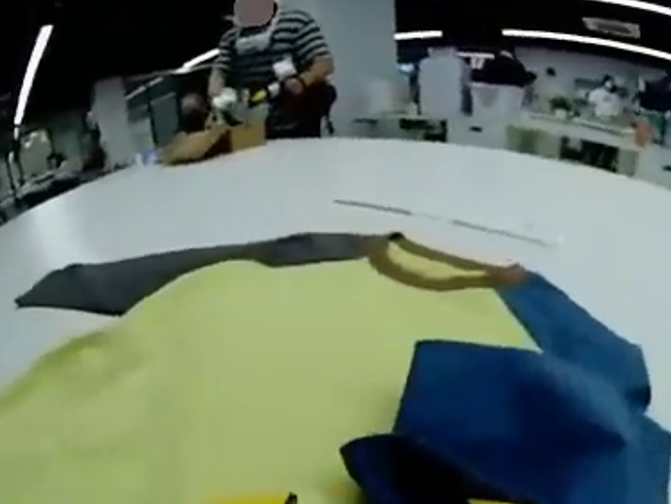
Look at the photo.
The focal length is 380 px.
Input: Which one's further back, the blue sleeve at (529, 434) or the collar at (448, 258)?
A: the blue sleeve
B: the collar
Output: B
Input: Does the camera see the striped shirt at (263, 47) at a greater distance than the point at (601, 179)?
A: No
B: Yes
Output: B
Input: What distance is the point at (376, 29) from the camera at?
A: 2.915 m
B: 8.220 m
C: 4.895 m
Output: A
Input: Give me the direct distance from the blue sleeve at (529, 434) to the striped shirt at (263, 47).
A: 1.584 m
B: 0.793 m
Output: A
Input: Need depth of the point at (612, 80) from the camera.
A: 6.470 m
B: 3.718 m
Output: B
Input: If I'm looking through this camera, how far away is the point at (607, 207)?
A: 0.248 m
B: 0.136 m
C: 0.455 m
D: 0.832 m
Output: C
